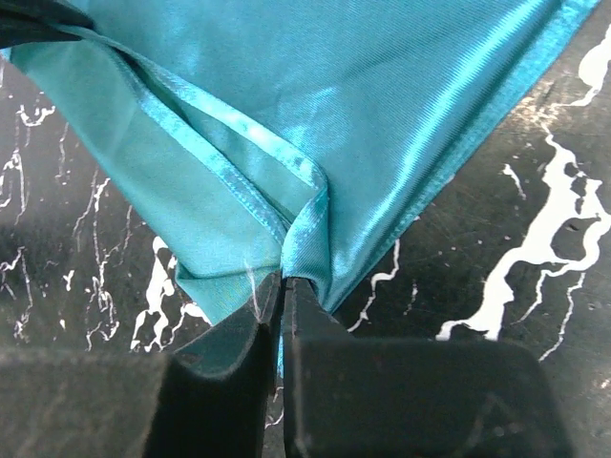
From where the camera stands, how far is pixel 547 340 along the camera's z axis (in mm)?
127

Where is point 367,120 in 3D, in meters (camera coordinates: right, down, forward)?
(0.021, -0.038, 0.144)

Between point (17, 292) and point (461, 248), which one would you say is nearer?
point (461, 248)

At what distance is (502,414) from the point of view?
1.18 inches

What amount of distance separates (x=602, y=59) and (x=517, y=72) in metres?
0.020

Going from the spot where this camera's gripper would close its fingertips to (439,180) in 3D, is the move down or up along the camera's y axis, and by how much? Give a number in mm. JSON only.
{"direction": "up", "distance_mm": 35}

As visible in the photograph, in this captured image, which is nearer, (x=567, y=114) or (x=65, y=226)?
(x=567, y=114)

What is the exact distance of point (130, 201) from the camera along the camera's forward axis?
0.209 m

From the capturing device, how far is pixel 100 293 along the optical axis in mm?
245

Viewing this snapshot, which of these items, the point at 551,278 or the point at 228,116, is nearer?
the point at 551,278

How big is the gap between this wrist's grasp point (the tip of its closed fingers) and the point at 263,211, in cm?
3.5

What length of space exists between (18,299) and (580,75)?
1.160 feet

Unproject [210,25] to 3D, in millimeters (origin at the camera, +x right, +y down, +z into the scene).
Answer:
(-40, -85, 173)

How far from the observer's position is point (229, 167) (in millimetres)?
176

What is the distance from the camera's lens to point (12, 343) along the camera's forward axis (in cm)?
31.4

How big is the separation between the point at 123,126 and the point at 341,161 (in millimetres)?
116

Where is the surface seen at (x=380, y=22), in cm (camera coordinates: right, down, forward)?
(2.5, -6.8, 13.6)

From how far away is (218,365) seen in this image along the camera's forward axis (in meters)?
0.068

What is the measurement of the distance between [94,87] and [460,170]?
0.591 feet

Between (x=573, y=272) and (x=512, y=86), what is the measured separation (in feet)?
0.190

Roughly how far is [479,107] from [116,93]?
0.542 ft

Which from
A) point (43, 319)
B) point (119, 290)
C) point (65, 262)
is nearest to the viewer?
point (119, 290)

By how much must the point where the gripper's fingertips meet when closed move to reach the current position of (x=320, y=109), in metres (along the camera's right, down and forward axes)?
(0.014, -0.063, 0.005)

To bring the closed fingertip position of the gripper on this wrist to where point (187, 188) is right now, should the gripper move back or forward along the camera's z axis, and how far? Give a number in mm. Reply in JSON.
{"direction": "forward", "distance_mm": 39}

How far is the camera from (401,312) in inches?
5.91

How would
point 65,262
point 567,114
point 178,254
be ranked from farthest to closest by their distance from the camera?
point 65,262 → point 178,254 → point 567,114

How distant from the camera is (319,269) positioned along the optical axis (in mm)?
151
